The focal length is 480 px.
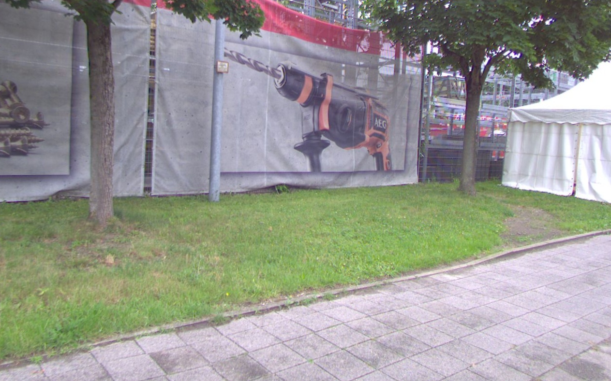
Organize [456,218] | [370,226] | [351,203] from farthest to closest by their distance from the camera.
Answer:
[351,203]
[456,218]
[370,226]

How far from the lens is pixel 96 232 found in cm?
557

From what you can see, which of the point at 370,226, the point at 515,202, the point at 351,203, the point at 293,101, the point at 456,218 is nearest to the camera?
the point at 370,226

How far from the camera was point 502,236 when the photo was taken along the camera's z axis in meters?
7.44

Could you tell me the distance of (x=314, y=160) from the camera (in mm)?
11138

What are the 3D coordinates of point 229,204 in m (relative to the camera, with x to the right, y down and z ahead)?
(-1.37, 0.24, 8.54)

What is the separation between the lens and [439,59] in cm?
1247

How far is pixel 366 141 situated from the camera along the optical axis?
40.1 ft

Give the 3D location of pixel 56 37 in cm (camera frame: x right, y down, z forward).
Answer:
(-399, -236, 729)

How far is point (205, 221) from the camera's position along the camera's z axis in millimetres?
6776

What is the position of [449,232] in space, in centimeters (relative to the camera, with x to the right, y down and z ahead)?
(209, 59, 727)

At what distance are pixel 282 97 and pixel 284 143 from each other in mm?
961

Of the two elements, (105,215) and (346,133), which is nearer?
(105,215)

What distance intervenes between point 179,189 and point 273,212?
2.26 m

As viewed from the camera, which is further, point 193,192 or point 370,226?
point 193,192

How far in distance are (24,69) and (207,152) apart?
3.51m

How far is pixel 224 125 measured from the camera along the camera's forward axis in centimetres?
953

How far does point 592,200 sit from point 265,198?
321 inches

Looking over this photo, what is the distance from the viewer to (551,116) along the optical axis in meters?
13.9

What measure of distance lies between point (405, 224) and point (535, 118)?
8.65 metres

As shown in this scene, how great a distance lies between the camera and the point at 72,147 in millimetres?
7648

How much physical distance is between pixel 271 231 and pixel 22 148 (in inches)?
164

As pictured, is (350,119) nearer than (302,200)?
No
